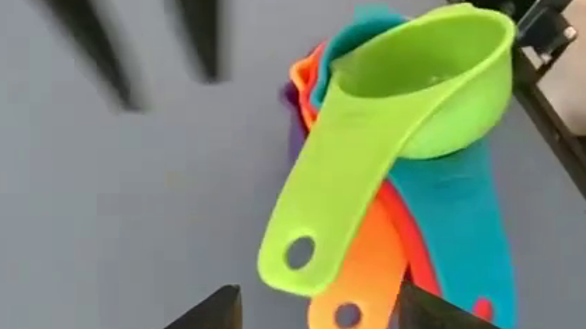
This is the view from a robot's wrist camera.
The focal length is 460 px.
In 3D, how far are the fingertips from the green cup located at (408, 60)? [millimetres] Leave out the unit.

120

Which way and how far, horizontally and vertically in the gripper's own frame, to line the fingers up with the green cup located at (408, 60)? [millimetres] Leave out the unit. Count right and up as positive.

[41, 56]

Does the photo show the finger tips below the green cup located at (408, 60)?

yes

